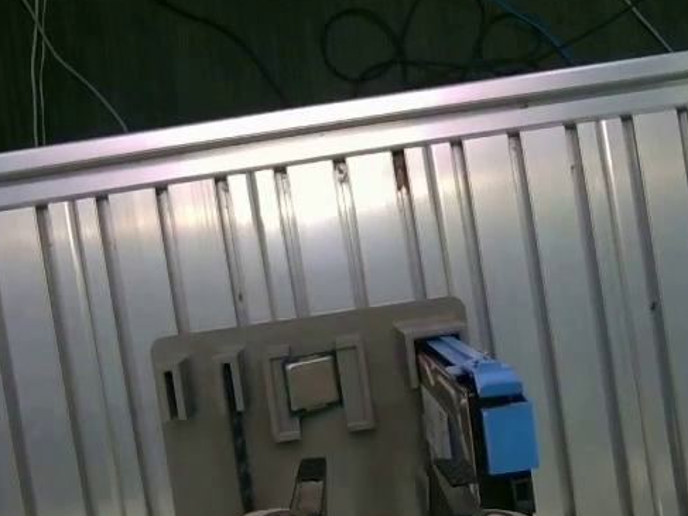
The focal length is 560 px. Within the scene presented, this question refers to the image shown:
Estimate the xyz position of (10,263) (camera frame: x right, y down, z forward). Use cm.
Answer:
(-22.2, 0.4, 37.1)

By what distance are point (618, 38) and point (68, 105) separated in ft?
3.979

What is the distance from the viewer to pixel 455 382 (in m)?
0.238

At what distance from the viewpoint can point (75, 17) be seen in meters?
1.206

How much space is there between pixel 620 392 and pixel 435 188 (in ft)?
0.620

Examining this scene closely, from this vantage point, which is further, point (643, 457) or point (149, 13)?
point (149, 13)

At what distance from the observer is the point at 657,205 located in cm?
38.4

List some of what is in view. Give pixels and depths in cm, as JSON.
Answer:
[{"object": "small square chip", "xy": [311, 383], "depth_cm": 35.7}]

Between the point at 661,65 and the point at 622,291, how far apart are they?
15.7 centimetres

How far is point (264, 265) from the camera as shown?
1.240ft

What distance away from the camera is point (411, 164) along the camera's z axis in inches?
14.90

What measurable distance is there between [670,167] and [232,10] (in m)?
1.056

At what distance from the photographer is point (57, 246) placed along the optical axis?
0.371 metres

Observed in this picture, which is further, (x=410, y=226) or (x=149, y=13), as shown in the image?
(x=149, y=13)

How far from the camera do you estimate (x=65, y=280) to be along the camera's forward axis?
371 mm

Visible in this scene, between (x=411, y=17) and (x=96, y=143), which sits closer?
(x=96, y=143)

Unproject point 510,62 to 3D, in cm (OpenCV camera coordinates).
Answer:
(36.5, -42.7, 123.1)

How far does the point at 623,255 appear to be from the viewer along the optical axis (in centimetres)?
38.4
